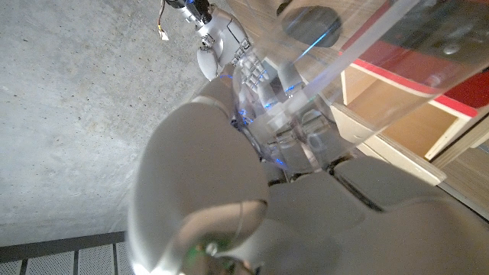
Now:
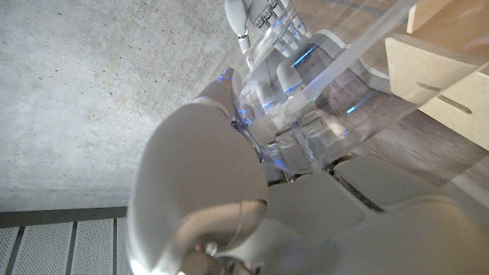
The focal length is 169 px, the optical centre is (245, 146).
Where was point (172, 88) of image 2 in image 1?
[147, 111]
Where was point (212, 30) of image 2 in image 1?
[190, 60]
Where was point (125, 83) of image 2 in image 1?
[96, 108]
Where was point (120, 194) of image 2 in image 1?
[84, 222]
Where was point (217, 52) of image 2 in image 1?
[195, 78]
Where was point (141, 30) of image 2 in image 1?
[117, 58]
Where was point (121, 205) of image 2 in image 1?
[86, 234]
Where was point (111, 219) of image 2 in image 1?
[71, 252]
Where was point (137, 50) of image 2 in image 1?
[111, 76]
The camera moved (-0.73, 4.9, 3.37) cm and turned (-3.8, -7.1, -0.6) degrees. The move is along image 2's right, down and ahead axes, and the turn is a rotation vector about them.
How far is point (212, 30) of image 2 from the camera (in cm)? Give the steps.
Same point in image 1: (190, 60)
Lens distortion: small, but non-square pixels can throw off triangulation
Depth ≈ 76.2 cm
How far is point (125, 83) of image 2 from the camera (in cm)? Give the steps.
Same point in image 1: (96, 108)
Lens distortion: small, but non-square pixels can throw off triangulation
Depth ≈ 74.7 cm
